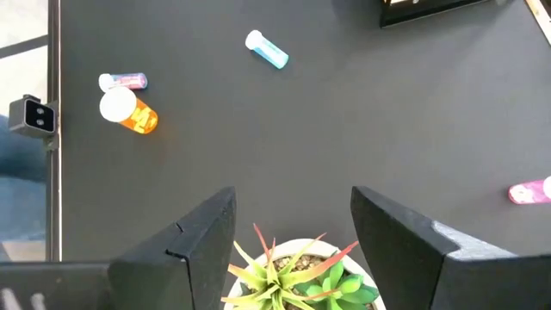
Project the fingertip-to-pink bottle near (529, 193) vector onto the approach axis: how long is it, in cm? 17.3cm.
Is the pink bottle near (529, 193) on the gripper's right or left side? Right.
how much further does the gripper need to advance to be level with the white cap near (117, 102)
(in cm) 25.9cm.
Left or right of the claw is the white cap near (117, 102)? Left.
